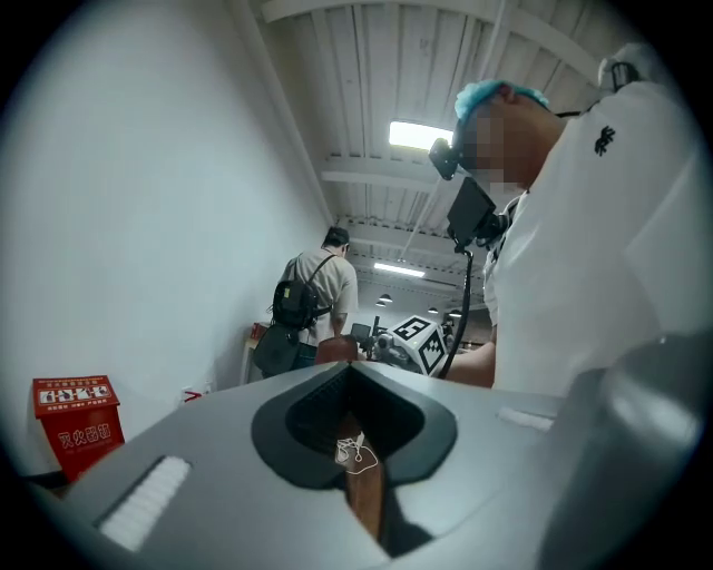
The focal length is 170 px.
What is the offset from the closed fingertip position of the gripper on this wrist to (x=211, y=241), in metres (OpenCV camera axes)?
(-0.801, -0.289, 0.616)

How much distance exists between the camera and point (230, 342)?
96.3cm

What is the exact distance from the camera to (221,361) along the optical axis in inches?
34.71

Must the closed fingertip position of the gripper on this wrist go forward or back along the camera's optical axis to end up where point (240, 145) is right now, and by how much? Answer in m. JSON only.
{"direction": "forward", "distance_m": 0.583}

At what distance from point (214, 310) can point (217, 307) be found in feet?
0.086

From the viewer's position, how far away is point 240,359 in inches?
42.23

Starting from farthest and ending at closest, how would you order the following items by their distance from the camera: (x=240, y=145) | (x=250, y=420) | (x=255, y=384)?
(x=240, y=145) → (x=255, y=384) → (x=250, y=420)

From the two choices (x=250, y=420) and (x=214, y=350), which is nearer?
(x=250, y=420)

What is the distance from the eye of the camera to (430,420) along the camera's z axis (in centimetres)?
4.8

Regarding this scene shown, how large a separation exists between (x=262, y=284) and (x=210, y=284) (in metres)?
0.482

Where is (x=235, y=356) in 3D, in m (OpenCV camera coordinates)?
(-0.899, 0.534, 1.023)

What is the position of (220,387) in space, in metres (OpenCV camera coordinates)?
(-0.949, 0.716, 0.856)

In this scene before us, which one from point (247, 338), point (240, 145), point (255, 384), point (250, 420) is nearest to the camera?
point (250, 420)

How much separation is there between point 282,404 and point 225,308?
117.5cm

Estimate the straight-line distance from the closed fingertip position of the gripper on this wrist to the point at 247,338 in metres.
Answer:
1.408

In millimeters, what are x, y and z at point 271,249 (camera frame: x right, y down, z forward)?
(-708, -284, 1273)

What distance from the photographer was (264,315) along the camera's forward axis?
4.389 ft

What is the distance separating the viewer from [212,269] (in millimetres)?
767

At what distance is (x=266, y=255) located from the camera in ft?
4.046

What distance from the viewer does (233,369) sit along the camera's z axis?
39.26 inches

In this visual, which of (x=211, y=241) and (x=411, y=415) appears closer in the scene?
(x=411, y=415)

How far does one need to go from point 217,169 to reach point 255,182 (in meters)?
0.307

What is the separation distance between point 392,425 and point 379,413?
1.0 cm

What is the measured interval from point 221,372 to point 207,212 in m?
1.008

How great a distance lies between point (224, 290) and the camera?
0.878 metres

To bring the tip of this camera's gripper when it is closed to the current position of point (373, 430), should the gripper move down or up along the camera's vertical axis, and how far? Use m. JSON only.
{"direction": "down", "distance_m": 0.031}
